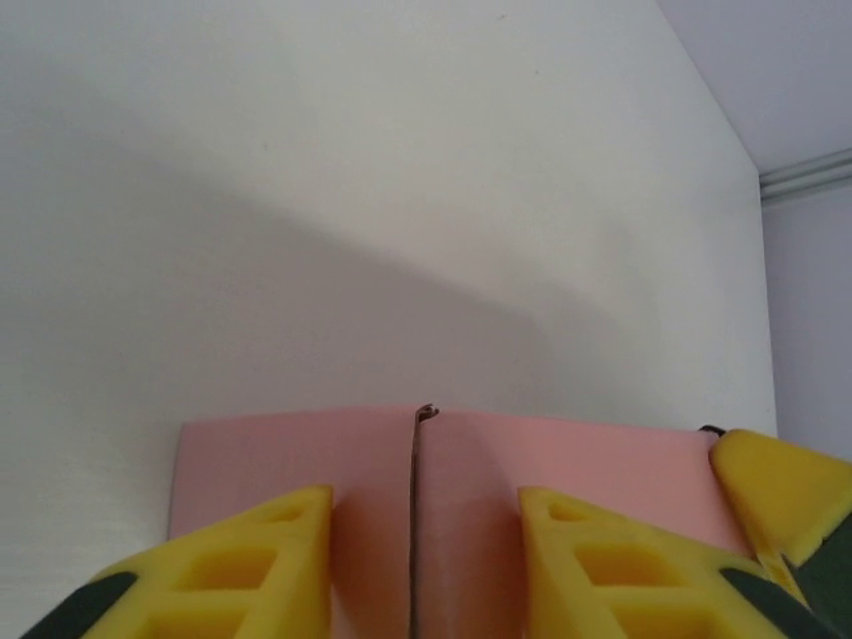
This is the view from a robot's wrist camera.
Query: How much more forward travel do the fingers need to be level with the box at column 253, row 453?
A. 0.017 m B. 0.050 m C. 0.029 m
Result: C
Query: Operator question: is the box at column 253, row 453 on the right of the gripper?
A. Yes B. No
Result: B
